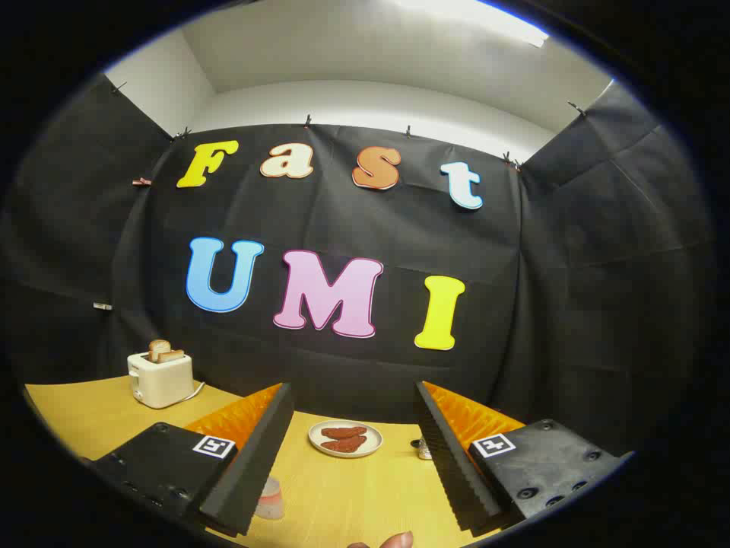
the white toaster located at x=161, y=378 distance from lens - 437 millimetres
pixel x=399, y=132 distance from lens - 1090 millimetres
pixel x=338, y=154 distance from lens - 975 millimetres
